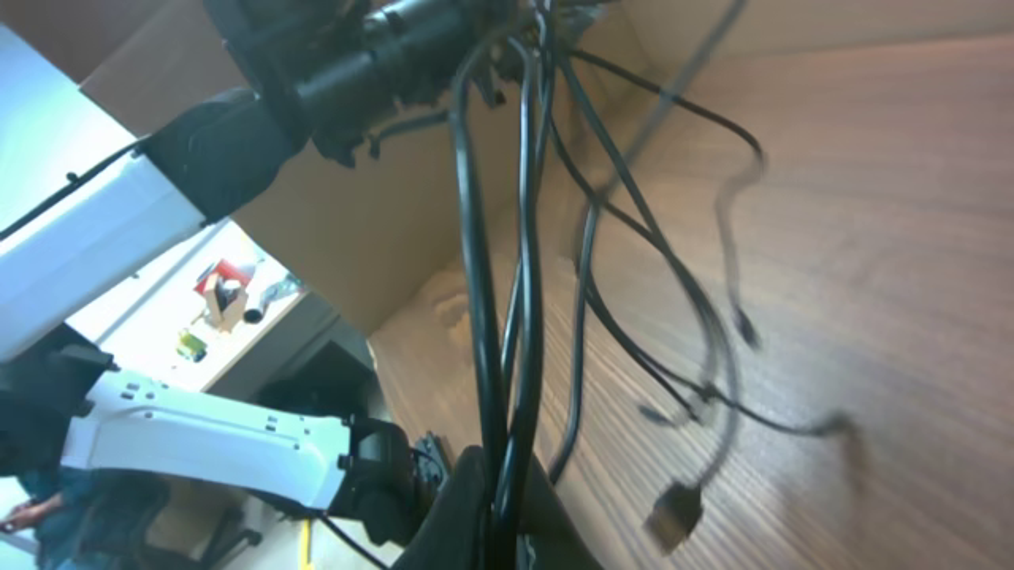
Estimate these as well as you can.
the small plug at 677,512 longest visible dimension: 5 cm
